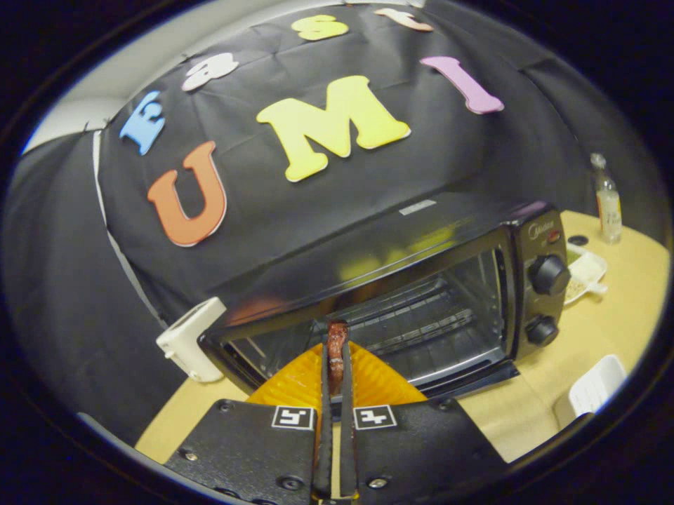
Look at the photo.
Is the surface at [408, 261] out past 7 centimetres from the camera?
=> Yes
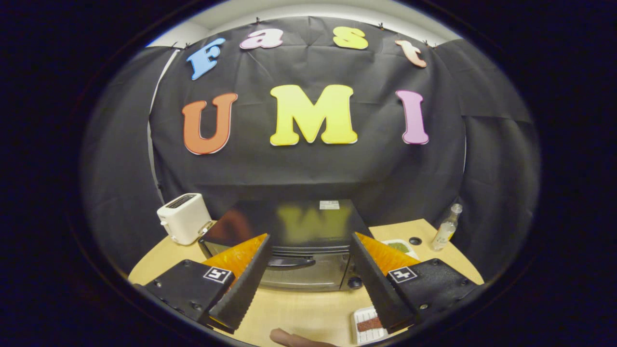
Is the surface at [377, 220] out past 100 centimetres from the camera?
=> No
